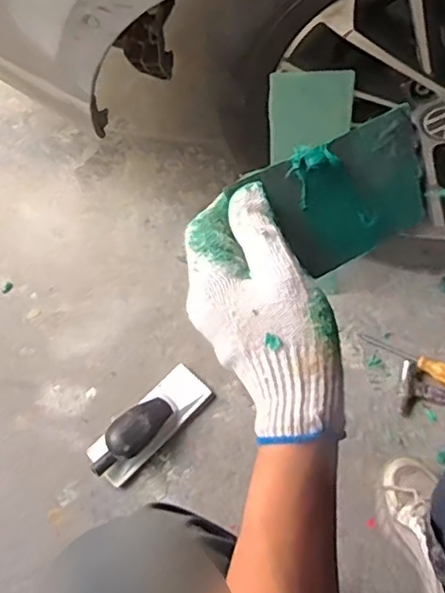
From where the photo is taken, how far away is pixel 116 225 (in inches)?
45.72

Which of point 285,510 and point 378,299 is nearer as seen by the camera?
point 285,510

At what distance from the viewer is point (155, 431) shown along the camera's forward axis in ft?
2.966

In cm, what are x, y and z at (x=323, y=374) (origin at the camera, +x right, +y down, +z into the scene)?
(5.1, 4.0, 32.1)

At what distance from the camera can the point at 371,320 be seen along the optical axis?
3.390ft

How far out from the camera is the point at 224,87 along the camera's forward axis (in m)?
0.821

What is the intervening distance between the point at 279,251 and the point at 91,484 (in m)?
0.701

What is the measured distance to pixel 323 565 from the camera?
1.081ft

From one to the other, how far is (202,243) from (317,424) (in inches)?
4.50

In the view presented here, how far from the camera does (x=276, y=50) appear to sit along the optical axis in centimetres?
74.3

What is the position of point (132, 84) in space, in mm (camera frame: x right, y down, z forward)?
(-198, -470, 1328)

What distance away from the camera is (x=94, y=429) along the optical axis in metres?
0.971

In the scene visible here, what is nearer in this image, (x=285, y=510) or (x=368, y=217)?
(x=285, y=510)

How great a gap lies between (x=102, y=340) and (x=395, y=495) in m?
0.502

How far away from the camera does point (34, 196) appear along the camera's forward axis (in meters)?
1.208

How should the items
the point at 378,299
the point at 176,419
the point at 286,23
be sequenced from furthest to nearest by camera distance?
the point at 378,299, the point at 176,419, the point at 286,23

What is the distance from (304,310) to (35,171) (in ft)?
3.408

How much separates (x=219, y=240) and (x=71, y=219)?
0.891 m

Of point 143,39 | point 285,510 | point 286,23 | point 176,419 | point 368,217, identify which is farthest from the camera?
point 176,419

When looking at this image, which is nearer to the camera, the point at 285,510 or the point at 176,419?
the point at 285,510

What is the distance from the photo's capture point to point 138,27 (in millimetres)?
821

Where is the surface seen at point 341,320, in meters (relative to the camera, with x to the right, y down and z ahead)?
(0.197, 0.039, 1.038)

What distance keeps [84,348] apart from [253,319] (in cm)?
75.5
